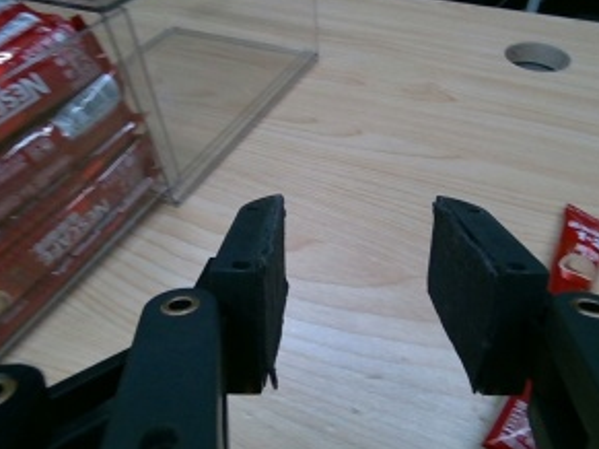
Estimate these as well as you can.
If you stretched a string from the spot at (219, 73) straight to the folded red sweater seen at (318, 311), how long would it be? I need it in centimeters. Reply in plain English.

No folded red sweater in view, so I can't say.

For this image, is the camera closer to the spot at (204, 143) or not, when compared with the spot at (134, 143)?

no

